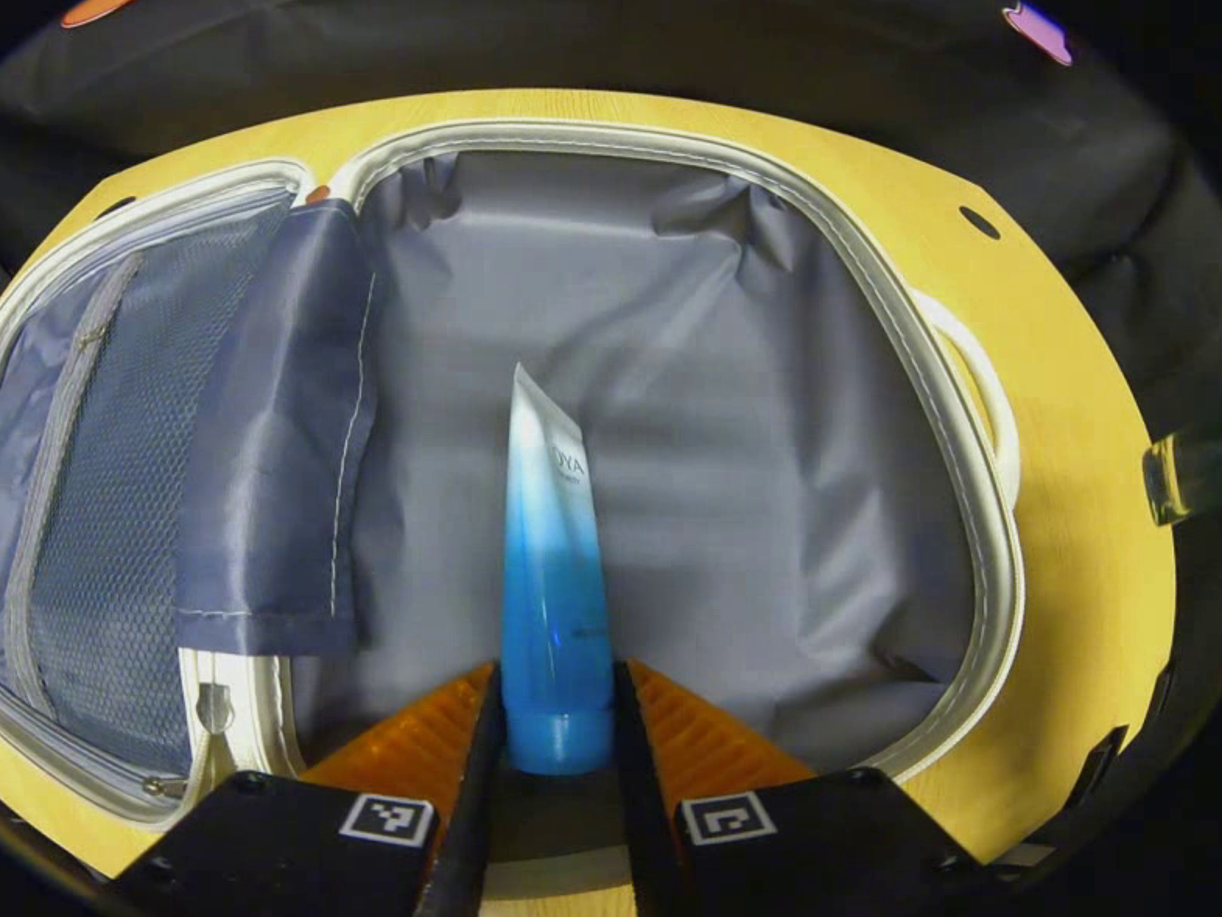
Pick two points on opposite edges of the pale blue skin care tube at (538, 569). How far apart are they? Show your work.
Physical size ≈ 2.7 cm
Edges: (505, 569), (600, 569)
Size in the image = 600 − 505 = 95 px
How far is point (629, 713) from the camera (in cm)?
11.1
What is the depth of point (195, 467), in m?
0.106
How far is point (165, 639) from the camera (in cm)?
10.6
